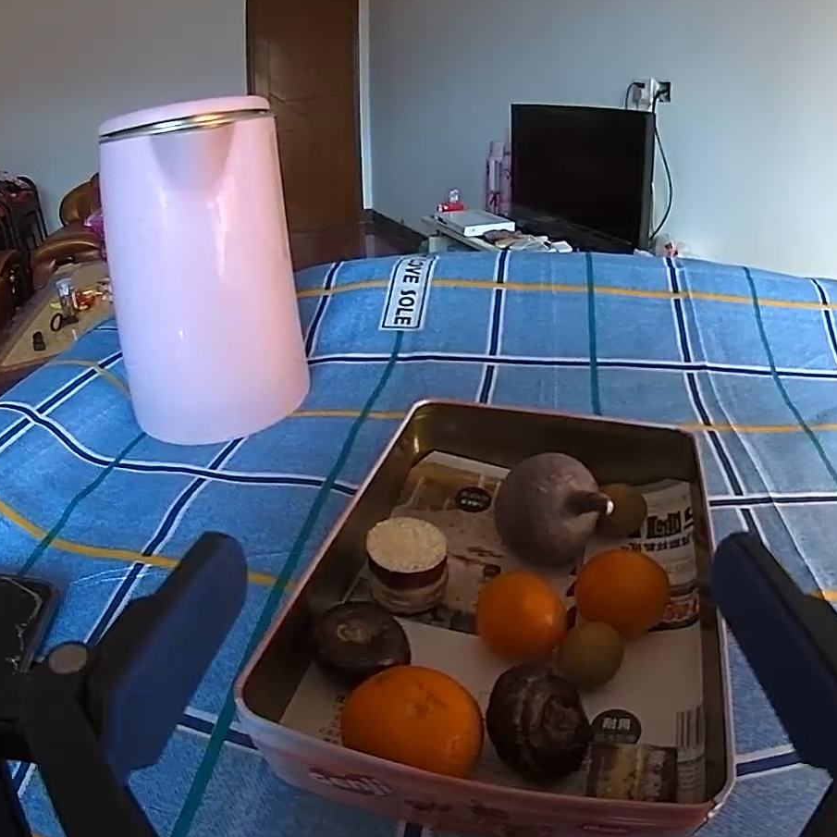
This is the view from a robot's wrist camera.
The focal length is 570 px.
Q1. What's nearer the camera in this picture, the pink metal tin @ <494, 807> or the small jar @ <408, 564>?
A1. pink metal tin

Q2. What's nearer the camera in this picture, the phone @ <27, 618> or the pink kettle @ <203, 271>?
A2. phone

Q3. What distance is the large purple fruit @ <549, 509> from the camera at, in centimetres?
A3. 23.6

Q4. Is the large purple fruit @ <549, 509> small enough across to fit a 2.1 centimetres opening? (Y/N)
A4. N

